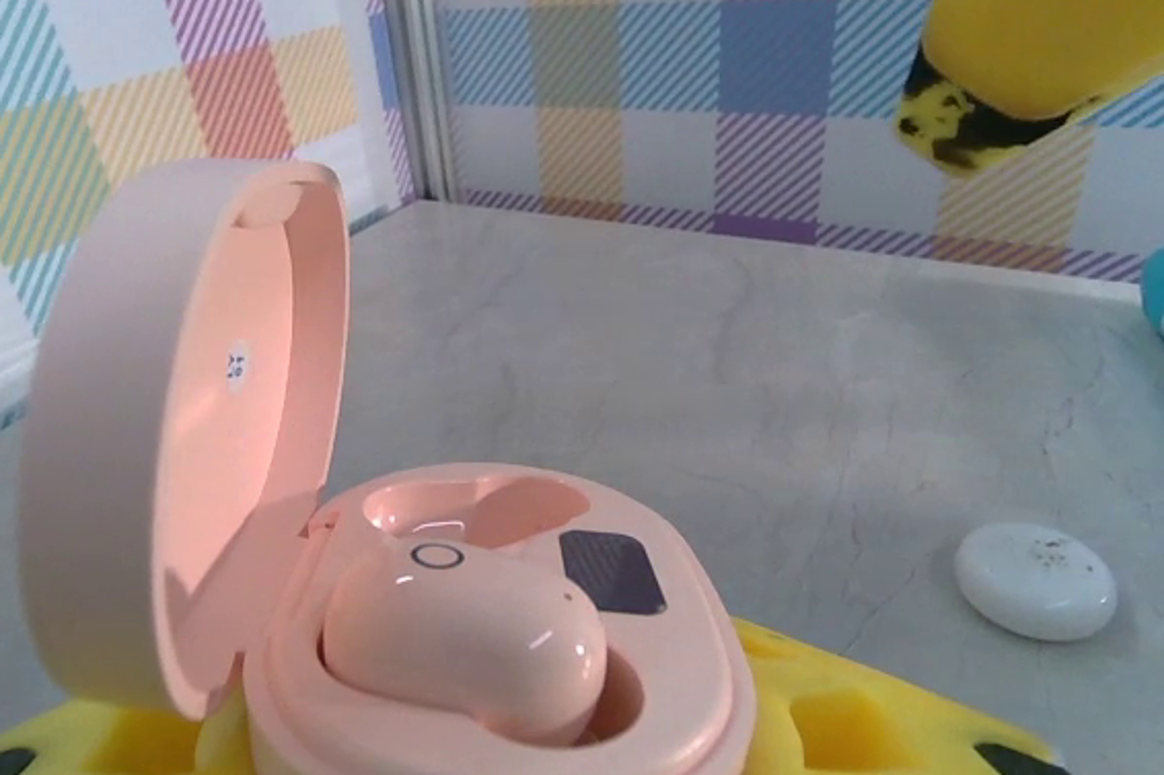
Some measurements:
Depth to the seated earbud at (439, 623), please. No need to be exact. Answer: about 0.06 meters
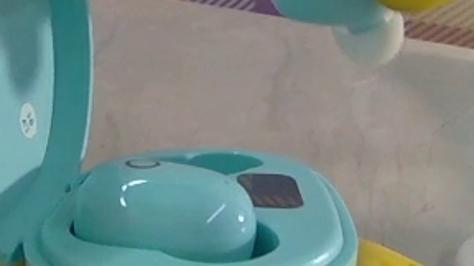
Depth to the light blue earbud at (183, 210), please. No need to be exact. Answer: about 0.07 meters
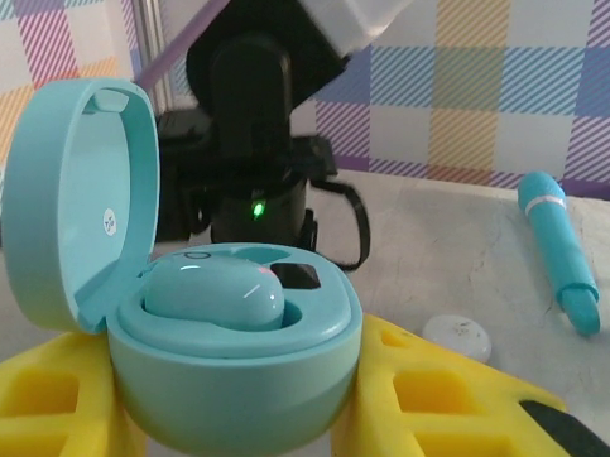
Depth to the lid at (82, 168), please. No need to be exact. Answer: about 0.08 meters
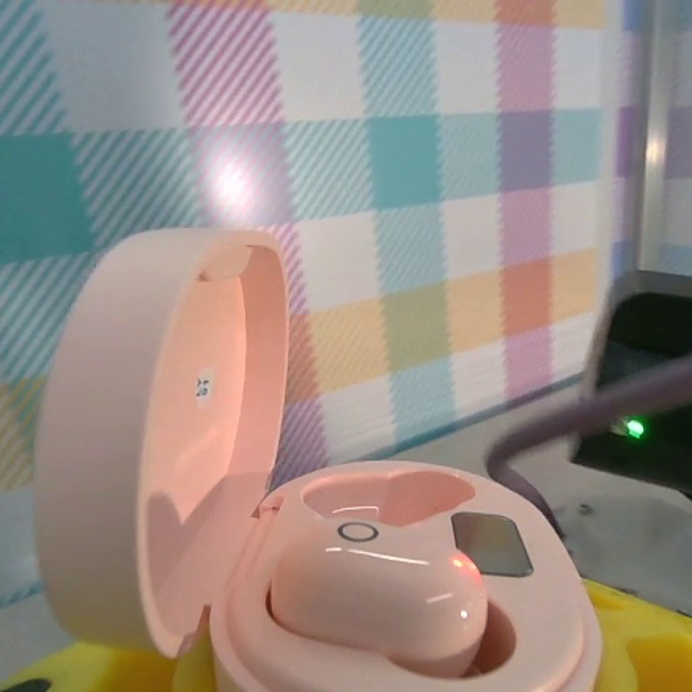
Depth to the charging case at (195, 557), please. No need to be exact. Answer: about 0.08 meters
